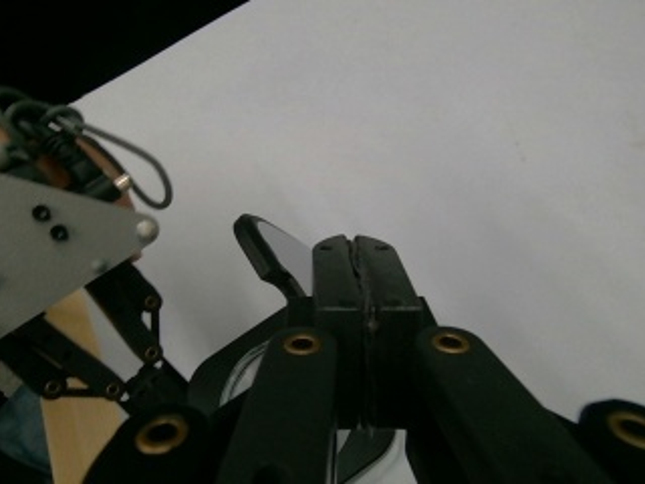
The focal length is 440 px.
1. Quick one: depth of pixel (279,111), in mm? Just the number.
374
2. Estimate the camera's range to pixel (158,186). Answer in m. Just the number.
0.359
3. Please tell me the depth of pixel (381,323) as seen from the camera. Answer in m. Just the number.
0.080
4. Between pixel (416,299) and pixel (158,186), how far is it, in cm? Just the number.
32.1
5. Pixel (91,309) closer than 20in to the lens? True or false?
True
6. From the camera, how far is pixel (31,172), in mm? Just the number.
137
